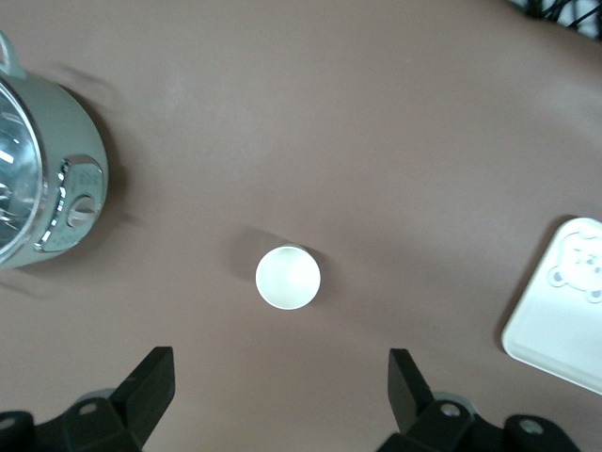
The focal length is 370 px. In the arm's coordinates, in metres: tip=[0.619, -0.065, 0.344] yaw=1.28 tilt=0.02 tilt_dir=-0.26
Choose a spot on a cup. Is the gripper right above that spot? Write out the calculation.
Cup: at (289, 277)
Going straight down, the gripper lands at: (295, 257)
Error right in the image ~ -0.009 m
Error up in the image ~ -0.027 m
Image right, in the arm's axes = (cos(yaw), sin(yaw)) = (cos(1.28), sin(1.28)) = (0.287, 0.958)
Image up, in the arm's axes = (-sin(yaw), cos(yaw)) = (-0.958, 0.287)
Move = error right * image right + error up * image up = -0.009 * (0.287, 0.958) + (-0.027) * (-0.958, 0.287) = (0.023, -0.016) m
Goal = tip + move = (0.619, -0.065) + (0.023, -0.016) = (0.642, -0.081) m
Distance to move = sqrt(0.023**2 + (-0.016)**2) = 0.028 m
Lined up (within 0.02 m)? 0.028 >= 0.02, so no
